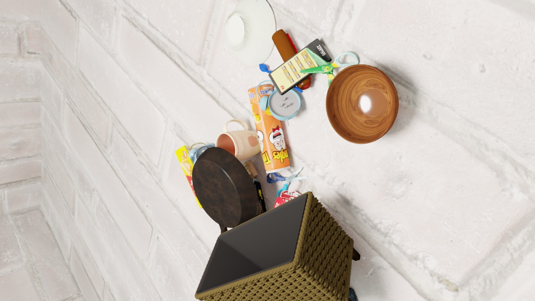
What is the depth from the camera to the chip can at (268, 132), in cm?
94.4
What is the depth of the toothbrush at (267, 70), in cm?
89.7
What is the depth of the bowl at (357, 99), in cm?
73.1
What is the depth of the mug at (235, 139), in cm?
100.4
